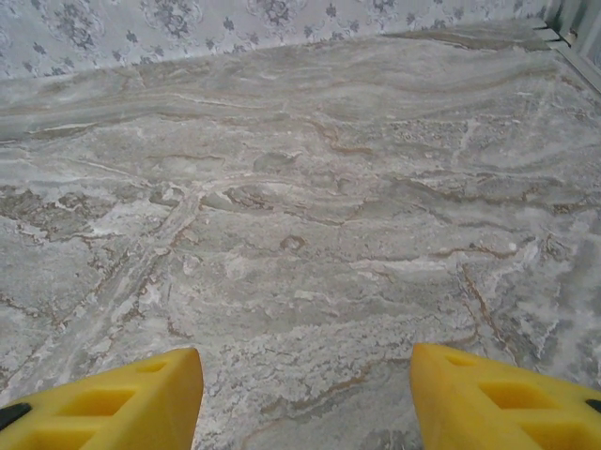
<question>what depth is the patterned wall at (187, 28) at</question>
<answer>Roughly 0.413 m</answer>
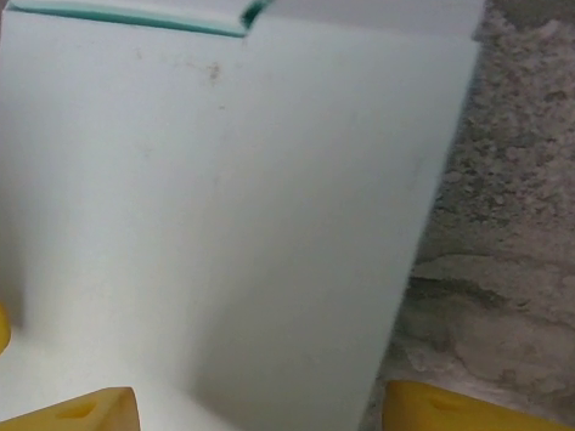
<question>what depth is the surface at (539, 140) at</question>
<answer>Roughly 0.097 m</answer>
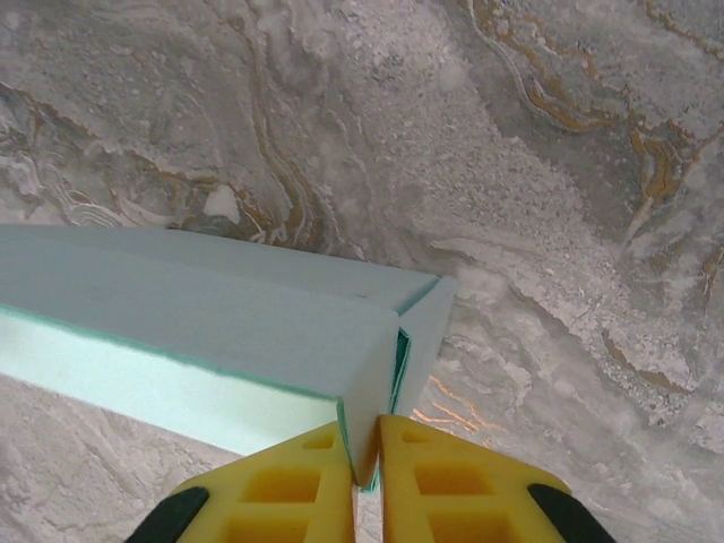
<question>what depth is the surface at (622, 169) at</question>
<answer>Roughly 0.179 m</answer>
